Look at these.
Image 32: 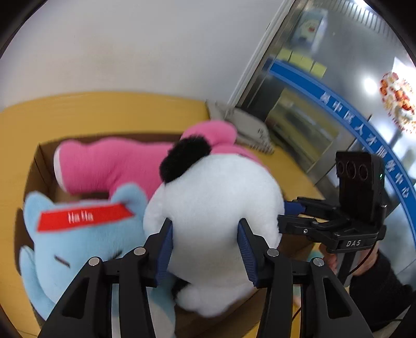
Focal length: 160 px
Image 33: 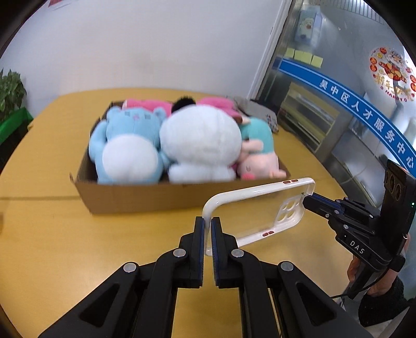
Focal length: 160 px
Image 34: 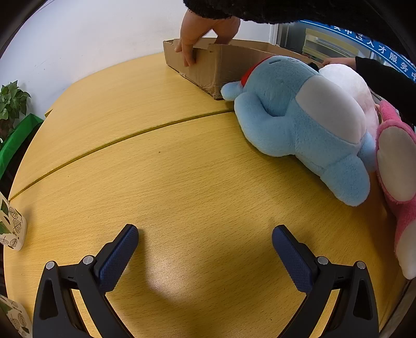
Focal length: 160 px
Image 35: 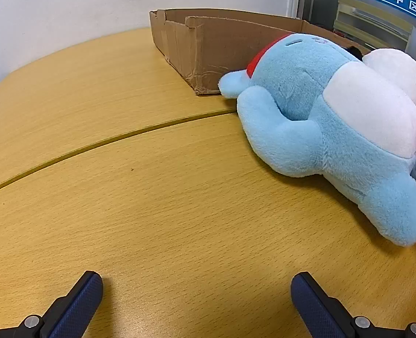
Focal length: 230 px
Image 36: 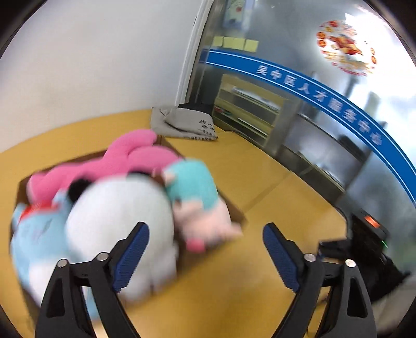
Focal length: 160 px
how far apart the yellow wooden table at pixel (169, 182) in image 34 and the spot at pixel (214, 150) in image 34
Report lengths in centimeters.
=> About 6.5 cm
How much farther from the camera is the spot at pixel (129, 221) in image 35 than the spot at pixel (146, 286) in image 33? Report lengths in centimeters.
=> 9.2 cm
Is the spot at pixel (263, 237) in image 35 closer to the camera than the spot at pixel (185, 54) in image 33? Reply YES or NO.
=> YES
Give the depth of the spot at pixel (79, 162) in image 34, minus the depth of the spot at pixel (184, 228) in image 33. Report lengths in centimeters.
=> -9.6 cm
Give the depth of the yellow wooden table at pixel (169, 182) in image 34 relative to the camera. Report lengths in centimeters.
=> About 16.0 cm
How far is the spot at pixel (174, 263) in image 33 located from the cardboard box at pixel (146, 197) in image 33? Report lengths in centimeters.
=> About 18.6 cm
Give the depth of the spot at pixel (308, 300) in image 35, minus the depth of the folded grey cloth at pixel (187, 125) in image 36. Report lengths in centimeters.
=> -59.8 cm
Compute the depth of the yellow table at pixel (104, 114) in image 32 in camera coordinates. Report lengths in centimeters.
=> About 38.8 cm
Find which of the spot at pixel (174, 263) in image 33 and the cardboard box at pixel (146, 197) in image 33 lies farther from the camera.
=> The cardboard box at pixel (146, 197) in image 33
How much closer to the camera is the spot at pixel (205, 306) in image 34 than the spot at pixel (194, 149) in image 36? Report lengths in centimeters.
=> 51.9 cm
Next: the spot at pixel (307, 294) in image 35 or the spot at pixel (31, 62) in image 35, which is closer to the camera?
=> The spot at pixel (307, 294) in image 35
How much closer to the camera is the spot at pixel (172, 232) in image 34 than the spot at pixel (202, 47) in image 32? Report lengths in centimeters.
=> 41.6 cm
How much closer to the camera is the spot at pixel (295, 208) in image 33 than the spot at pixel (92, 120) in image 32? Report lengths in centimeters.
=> 16.1 cm
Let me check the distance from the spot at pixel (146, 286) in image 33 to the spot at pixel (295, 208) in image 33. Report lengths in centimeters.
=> About 19.6 cm
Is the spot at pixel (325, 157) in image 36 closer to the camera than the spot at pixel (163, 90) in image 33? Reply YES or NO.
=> YES
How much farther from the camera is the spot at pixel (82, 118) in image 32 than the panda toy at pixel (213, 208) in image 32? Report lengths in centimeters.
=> About 22.1 cm
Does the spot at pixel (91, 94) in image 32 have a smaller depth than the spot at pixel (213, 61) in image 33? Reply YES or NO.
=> YES
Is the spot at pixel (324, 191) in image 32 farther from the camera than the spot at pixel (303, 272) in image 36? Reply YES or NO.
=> YES
